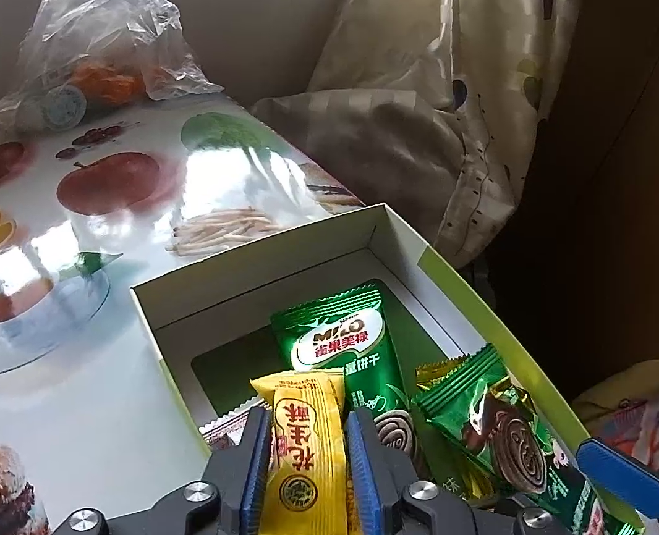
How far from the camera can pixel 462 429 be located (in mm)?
129

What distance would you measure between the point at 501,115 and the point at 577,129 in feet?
0.784

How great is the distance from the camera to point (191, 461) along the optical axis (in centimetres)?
13.4

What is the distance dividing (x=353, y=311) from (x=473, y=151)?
0.423 meters

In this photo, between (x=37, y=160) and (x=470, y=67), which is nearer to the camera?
(x=37, y=160)

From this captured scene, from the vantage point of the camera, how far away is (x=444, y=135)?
513 millimetres

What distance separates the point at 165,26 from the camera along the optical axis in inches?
10.26

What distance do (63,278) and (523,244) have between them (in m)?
0.824

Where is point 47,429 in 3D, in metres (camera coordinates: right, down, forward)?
(-0.125, 0.067, 0.123)

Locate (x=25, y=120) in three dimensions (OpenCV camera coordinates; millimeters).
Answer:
(-289, -160, 264)

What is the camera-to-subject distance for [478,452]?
0.400 ft

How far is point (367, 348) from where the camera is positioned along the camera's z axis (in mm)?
166

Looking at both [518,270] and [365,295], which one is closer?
[365,295]

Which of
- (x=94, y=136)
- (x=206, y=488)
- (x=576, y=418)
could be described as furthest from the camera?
(x=94, y=136)

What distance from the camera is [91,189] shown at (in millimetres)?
235

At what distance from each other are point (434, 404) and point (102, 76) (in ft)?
1.259

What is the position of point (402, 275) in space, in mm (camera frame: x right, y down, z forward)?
(43, 4, 223)

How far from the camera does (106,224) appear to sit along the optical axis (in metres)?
0.214

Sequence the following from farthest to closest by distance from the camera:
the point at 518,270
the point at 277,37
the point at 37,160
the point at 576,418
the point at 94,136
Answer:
the point at 518,270 > the point at 277,37 > the point at 94,136 > the point at 37,160 > the point at 576,418

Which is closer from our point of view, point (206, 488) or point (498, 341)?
point (206, 488)

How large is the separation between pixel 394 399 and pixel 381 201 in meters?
0.411

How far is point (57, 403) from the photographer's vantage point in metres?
0.133

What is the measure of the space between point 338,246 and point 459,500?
0.164 metres
